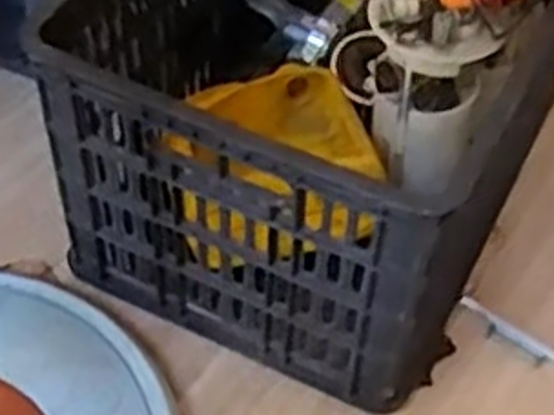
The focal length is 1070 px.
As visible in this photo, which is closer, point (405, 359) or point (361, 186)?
point (361, 186)

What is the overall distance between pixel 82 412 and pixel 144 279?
0.133 m

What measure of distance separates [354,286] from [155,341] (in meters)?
0.217

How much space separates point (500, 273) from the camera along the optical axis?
955mm

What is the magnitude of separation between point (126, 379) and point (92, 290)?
0.123 meters

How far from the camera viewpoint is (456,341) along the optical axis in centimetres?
90.4

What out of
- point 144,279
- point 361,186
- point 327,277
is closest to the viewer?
point 361,186

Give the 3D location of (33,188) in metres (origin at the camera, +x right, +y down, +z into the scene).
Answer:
(-0.220, -0.018, 0.981)

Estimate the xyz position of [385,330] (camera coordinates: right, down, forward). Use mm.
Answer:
(80, 90, 787)

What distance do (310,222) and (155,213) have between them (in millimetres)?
139

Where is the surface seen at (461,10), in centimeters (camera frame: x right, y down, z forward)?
(14.4, -15.4, 82.4)

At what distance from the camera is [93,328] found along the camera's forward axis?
86.4 centimetres

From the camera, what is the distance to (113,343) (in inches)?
33.99

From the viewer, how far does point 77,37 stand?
2.584 feet

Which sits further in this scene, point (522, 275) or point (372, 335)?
point (522, 275)

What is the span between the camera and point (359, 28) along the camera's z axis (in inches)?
41.59

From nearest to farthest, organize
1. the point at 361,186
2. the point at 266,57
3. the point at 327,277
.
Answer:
the point at 361,186, the point at 327,277, the point at 266,57

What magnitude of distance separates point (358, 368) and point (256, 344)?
91mm

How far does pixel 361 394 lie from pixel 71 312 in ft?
0.794

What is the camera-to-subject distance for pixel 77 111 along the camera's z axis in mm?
762

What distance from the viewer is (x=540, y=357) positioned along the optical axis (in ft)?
2.960

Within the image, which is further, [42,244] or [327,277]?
[42,244]

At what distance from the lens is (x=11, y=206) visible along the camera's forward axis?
975 millimetres
